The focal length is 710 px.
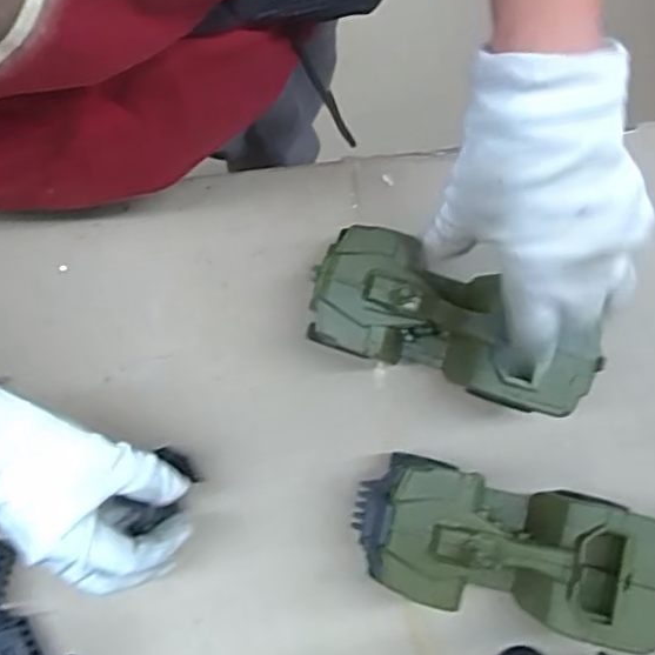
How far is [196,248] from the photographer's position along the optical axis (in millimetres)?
501

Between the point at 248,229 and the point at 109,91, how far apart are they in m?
0.182

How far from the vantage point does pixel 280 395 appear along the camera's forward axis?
1.631ft

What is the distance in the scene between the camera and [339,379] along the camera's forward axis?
1.642 ft

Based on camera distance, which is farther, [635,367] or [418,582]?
[635,367]

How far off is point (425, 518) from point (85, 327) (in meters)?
0.261

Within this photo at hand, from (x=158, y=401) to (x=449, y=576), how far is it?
0.723 ft

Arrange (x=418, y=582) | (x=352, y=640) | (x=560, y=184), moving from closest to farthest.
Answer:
(x=560, y=184) → (x=418, y=582) → (x=352, y=640)

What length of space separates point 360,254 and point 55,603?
1.006 feet

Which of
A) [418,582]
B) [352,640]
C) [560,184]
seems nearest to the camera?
[560,184]

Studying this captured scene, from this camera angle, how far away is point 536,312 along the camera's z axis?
1.184 ft

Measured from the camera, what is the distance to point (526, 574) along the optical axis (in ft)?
1.492

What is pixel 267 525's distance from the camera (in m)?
0.485

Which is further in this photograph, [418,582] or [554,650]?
[554,650]

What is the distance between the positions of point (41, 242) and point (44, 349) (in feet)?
0.248

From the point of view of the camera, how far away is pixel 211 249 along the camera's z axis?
50.2cm

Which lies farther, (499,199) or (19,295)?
(19,295)

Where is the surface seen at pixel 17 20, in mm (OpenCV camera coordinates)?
(-100, -99, 221)

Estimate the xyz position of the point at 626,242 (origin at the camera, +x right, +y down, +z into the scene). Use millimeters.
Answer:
(142, -41, 338)

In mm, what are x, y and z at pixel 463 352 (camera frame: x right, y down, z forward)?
(86, 15, 453)

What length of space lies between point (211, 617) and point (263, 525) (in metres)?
0.070

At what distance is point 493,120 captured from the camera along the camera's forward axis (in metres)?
0.313

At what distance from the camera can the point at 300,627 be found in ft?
1.574
